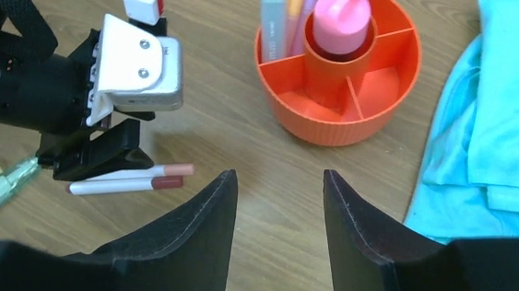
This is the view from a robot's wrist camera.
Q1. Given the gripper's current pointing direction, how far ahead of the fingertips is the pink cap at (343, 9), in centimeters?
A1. 15.7 centimeters

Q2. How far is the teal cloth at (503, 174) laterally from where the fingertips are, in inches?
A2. right: 8.6 inches

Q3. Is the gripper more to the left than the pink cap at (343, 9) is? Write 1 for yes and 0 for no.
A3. 1

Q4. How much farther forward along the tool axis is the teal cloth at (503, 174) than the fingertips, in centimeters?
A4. 11.6 centimeters

